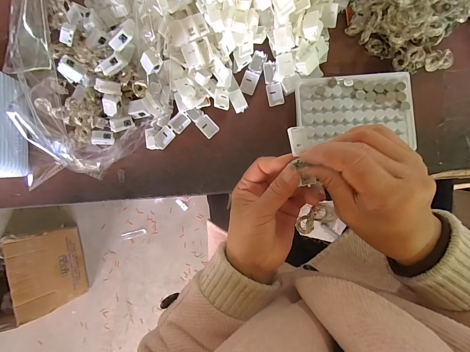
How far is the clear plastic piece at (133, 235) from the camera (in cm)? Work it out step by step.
Opposite edges: (120, 237), (146, 231)
Physical size ≈ 10.9 cm
Size in the image = √((146 - 120)² + (237 - 231)²) = 27 px
Focal length ≈ 270 px
Distance from the camera = focal length · physical size / size in the image = 270 · 10.9 / 27 = 109.0 cm
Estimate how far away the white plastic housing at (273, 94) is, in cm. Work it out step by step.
Opposite edges: (272, 83), (277, 105)
Physical size ≈ 3.0 cm
Size in the image = √((277 - 272)² + (105 - 83)²) = 23 px
Distance from the camera = focal length · physical size / size in the image = 270 · 3.0 / 23 = 35.2 cm
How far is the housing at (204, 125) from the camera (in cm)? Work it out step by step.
Opposite edges: (188, 109), (213, 136)
Physical size ≈ 4.8 cm
Size in the image = √((213 - 188)² + (136 - 109)²) = 37 px
Distance from the camera = focal length · physical size / size in the image = 270 · 4.8 / 37 = 35.0 cm
